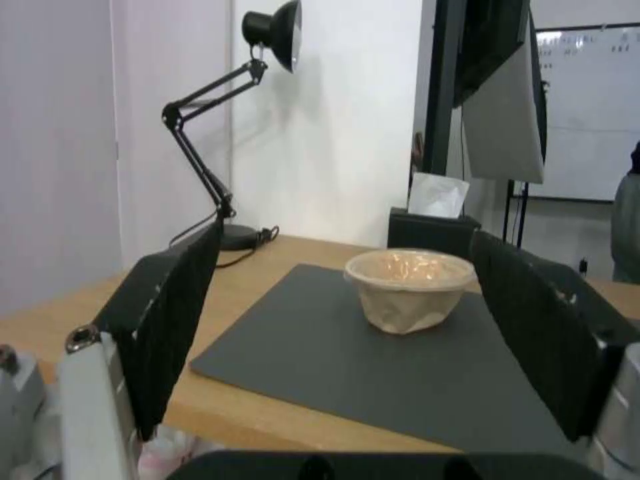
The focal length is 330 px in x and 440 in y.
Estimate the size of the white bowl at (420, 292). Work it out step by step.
Actual span ≈ 14.7 cm
Edge pixels: (359, 292), (463, 292)
Span in the image = 463 − 359 = 104 px
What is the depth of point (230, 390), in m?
0.35
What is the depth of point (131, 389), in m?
0.08
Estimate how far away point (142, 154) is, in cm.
103.5
